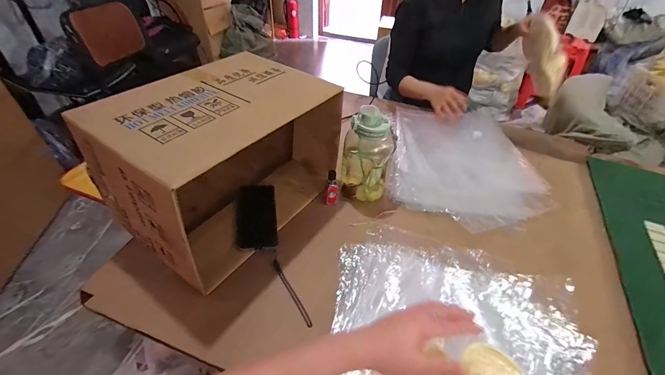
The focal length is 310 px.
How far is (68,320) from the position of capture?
118.3 centimetres

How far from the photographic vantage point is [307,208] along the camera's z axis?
0.69m

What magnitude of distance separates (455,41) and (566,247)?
2.601 ft

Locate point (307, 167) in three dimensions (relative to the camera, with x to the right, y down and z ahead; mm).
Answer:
(-62, -50, 778)

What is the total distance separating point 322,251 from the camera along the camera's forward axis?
64.0 cm

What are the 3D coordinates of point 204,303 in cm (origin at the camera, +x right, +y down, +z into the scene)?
(-21.2, 19.2, 51.9)

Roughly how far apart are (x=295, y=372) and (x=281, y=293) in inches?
8.15

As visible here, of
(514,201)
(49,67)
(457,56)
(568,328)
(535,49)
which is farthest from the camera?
(49,67)

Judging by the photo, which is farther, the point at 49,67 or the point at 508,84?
the point at 508,84

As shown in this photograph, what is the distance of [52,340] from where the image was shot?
3.730 feet

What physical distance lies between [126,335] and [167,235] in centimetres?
91.5

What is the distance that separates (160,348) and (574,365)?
1.13m

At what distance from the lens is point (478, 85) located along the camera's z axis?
2.33 meters

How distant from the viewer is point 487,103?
241.7 cm

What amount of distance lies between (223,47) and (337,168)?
2.35 m

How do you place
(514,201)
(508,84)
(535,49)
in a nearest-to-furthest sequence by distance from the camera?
(514,201) < (535,49) < (508,84)

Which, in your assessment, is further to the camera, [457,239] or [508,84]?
[508,84]

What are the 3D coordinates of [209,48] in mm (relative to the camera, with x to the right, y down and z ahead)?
(-991, -1120, 2526)

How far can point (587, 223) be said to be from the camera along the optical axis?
2.312 feet

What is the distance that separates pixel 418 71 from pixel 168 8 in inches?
80.74

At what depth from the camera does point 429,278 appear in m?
0.58

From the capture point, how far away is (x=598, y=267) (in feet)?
1.91

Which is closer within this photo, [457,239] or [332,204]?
[457,239]
